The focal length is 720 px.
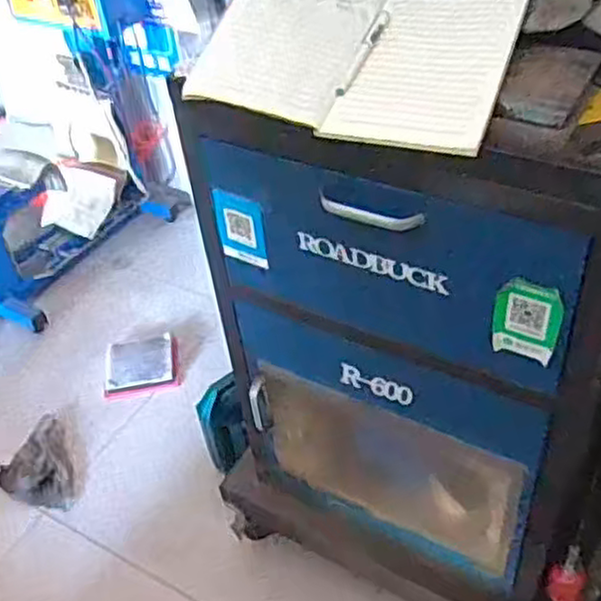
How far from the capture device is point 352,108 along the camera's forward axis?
2.587 feet

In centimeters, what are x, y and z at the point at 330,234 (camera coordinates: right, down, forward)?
(3.9, -8.6, 93.5)

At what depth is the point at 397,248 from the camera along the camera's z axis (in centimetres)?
88.7

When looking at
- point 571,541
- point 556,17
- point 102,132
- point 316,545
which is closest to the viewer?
point 556,17

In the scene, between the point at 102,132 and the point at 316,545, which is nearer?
the point at 316,545

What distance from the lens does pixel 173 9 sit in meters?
1.94

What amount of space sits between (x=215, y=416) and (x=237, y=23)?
3.417 feet

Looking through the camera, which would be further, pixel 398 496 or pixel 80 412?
pixel 80 412

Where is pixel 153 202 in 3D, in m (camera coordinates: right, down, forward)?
(-0.487, -0.325, 2.420)

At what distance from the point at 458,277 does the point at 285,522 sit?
88.6cm

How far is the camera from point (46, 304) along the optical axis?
2294 mm

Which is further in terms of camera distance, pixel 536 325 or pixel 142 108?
pixel 142 108

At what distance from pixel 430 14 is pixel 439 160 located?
180mm

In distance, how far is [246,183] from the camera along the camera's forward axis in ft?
3.16

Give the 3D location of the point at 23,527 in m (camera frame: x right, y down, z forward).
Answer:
(-0.655, 0.538, 1.752)

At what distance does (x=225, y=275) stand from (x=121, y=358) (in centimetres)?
105.8

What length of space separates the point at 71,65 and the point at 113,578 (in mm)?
1423

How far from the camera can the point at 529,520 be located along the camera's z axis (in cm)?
114.3

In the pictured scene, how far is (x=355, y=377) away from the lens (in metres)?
1.12

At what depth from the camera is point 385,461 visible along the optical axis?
1.34 m

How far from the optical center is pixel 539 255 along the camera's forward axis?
0.79 m

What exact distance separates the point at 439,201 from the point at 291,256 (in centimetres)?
27.1

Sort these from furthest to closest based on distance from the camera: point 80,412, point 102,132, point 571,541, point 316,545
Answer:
point 102,132 → point 80,412 → point 316,545 → point 571,541
